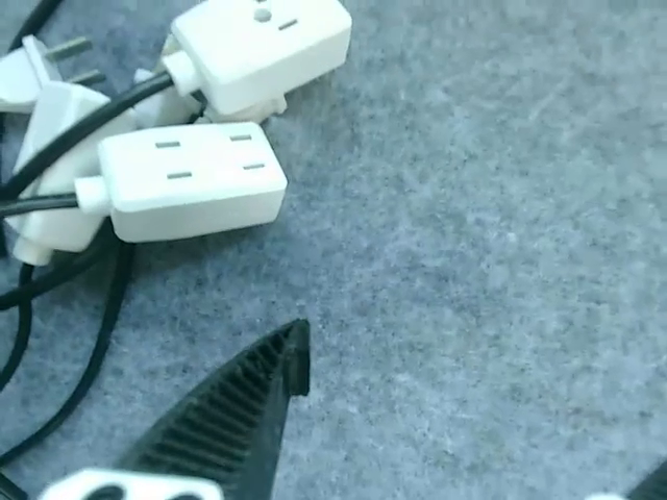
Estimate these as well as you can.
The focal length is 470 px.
**width of the white plug at (186, 181)? Tell me briefly.**
Looks like 33 millimeters.

**Okay, and how long is the white plug at (186, 181)? Tell me briefly.**
Roughly 56 millimeters.

